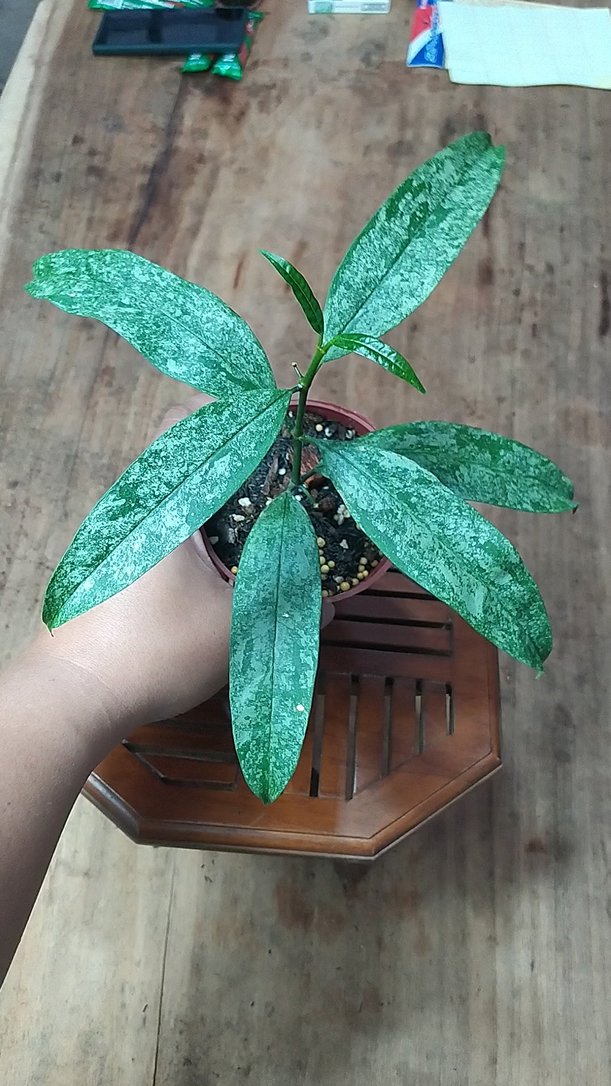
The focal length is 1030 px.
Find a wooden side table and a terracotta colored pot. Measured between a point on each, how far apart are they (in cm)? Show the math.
Wooden side table: pixel (349, 750), depth ≈ 55.7 cm
Terracotta colored pot: pixel (356, 426), depth ≈ 53.9 cm
Difference in the image plane ≈ 17.4 cm
Depth difference = 55.7 - 53.9 = 1.8 cm
Distance = √(difference in the image plane² + depth difference²) = √(17.4² + 1.8²) = 17.5 cm
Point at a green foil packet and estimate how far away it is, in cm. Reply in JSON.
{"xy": [227, 59], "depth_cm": 89.3}
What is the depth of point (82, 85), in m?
0.89
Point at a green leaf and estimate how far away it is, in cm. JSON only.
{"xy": [275, 645], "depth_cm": 44.2}
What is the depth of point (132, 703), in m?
0.51
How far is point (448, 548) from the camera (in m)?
0.42
